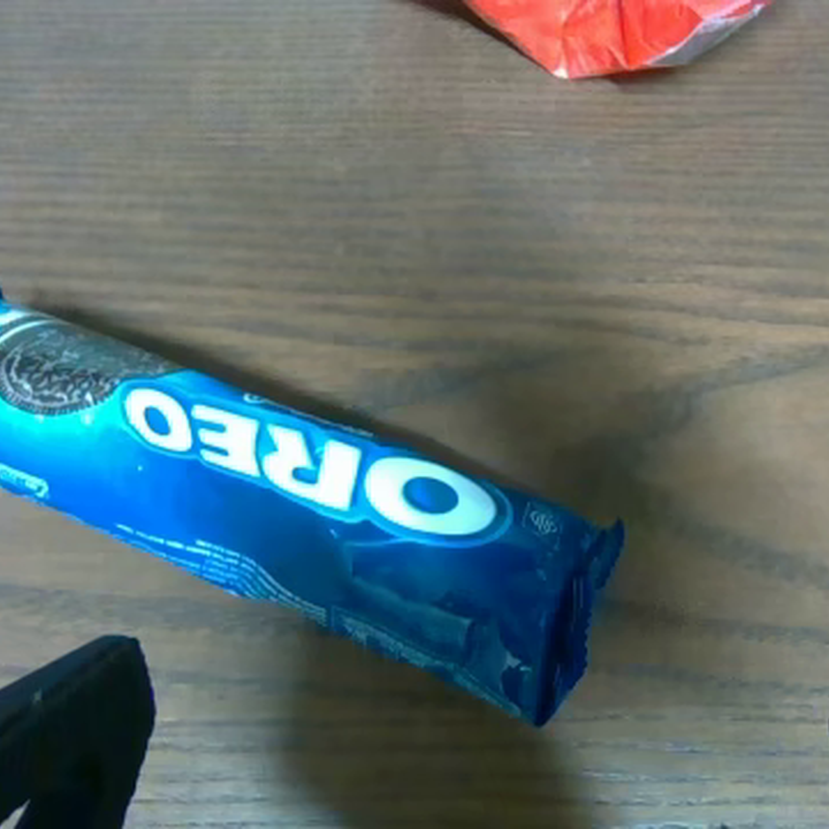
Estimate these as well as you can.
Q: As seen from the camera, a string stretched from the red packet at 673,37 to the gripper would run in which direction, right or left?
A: left
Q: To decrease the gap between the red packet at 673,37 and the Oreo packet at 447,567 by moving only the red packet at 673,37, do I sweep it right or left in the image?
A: left
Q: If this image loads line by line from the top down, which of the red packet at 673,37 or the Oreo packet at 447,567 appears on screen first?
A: the red packet
